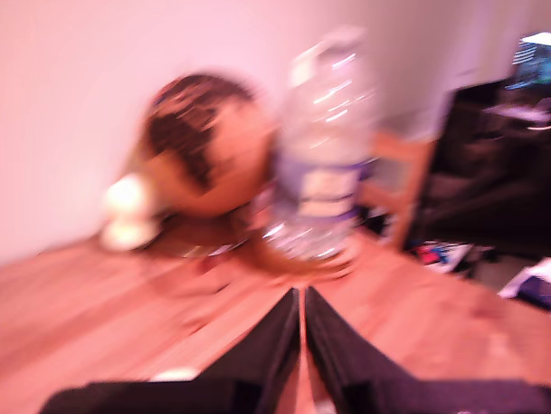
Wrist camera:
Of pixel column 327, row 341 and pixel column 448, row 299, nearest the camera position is pixel column 327, row 341.
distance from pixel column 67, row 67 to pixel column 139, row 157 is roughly 0.161 m
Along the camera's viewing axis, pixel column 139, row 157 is 0.685 m out.
